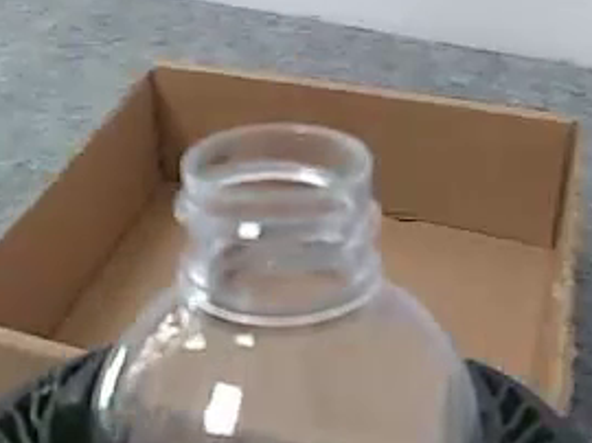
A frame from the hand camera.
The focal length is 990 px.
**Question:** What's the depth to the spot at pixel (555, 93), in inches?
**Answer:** The distance from the camera to the spot at pixel (555, 93) is 19.3 inches.

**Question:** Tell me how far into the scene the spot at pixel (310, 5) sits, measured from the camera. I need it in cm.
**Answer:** The camera sees the spot at pixel (310, 5) at a depth of 57.5 centimetres.

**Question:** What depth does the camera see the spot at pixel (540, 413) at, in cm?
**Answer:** The depth of the spot at pixel (540, 413) is 11.4 centimetres.

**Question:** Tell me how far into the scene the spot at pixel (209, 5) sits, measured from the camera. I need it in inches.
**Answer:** The distance between the lens and the spot at pixel (209, 5) is 22.9 inches.

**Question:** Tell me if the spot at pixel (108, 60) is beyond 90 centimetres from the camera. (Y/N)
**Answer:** N

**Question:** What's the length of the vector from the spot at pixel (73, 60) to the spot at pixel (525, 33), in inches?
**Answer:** The spot at pixel (525, 33) lies at a distance from the spot at pixel (73, 60) of about 9.6 inches.

